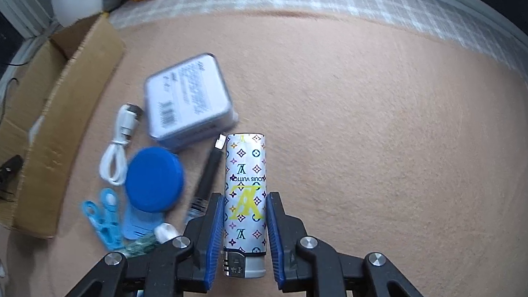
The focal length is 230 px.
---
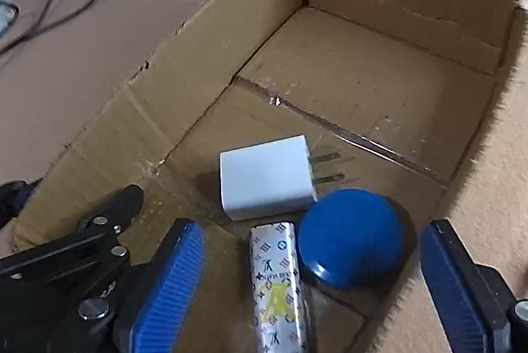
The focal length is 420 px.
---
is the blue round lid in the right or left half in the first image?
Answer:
Left
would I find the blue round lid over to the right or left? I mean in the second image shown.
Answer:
Right
